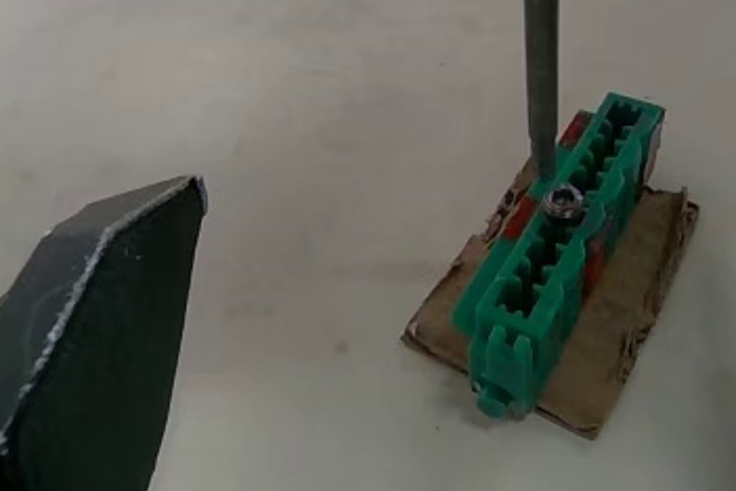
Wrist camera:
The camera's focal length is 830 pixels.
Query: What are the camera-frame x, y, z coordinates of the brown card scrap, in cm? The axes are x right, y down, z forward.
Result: (2.7, 2.1, 11.0)
